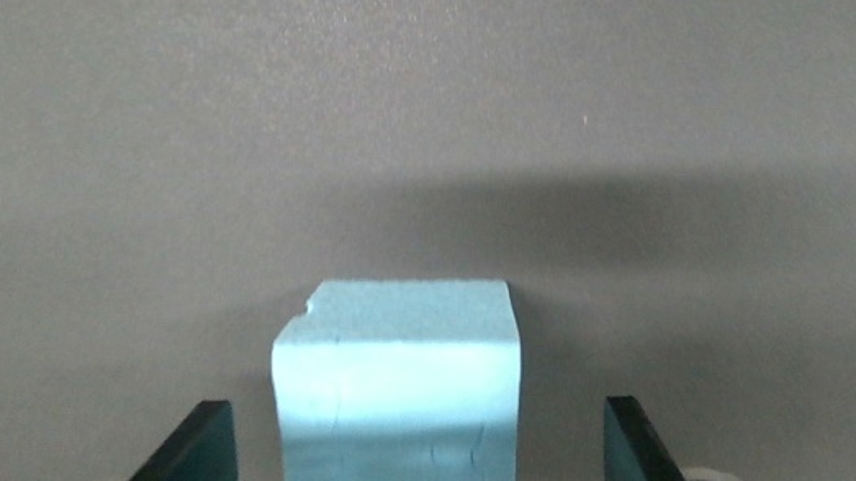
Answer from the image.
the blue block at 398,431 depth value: 142 mm
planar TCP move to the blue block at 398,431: Left 4 mm / up 12 mm
